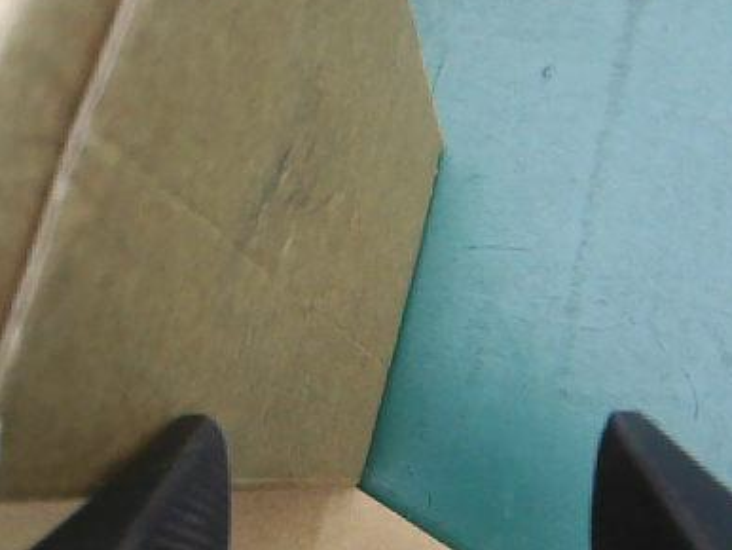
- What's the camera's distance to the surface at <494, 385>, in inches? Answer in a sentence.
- The camera sees the surface at <494, 385> at a depth of 10.5 inches.
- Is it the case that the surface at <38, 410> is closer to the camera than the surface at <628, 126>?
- Yep
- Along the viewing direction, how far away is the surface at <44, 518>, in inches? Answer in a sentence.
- The surface at <44, 518> sits 11.0 inches from the camera.
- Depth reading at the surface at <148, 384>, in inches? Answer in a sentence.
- From the viewpoint of this photo, the surface at <148, 384> is 4.5 inches away.
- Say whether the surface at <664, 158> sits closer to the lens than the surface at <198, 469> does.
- Nope
